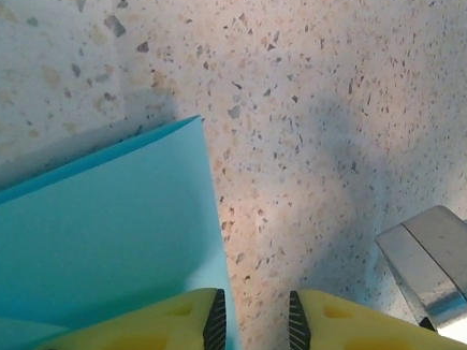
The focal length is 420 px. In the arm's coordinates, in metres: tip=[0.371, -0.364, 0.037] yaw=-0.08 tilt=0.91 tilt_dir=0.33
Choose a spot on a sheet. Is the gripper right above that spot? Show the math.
Sheet: pixel (70, 242)
Spot straight below the gripper: (194, 280)
Offset right in the image: about -0.032 m
Offset up in the image: about 0.019 m
Image right, in the arm's axes = (cos(yaw), sin(yaw)) = (cos(-0.08), sin(-0.08)) = (0.997, -0.080)
Image up, in the arm's axes = (-sin(yaw), cos(yaw)) = (0.080, 0.997)
Move = offset right * image right + offset up * image up = -0.032 * (0.997, -0.080) + 0.019 * (0.080, 0.997) = (-0.030, 0.022) m
Target = tip + move = (0.371, -0.364) + (-0.030, 0.022) = (0.341, -0.342) m
Distance to move = sqrt((-0.030)^2 + 0.022^2) = 0.037 m
Lined up (within 0.02 m)? 0.037 >= 0.02, so no
